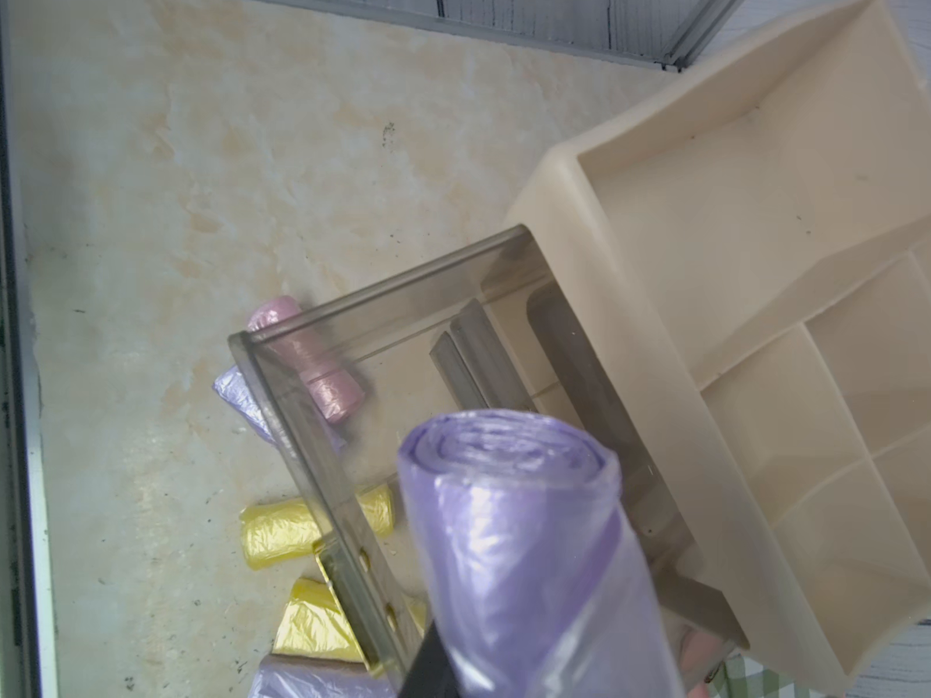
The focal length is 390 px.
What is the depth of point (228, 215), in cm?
32.2
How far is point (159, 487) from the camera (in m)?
0.280
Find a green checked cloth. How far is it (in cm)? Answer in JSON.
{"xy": [744, 672], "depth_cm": 40.2}
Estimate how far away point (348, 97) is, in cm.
37.3
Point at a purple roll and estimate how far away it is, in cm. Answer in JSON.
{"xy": [538, 583], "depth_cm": 6.2}
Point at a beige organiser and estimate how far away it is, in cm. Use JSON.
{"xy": [763, 226], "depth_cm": 18.5}
